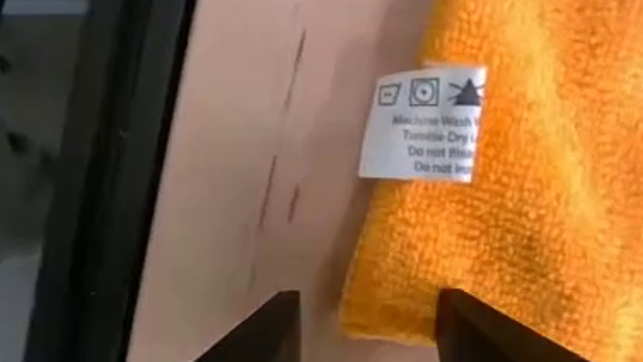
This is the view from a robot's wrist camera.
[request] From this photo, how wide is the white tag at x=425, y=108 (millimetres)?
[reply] 20 mm.
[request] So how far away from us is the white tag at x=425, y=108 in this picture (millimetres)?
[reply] 100 mm.
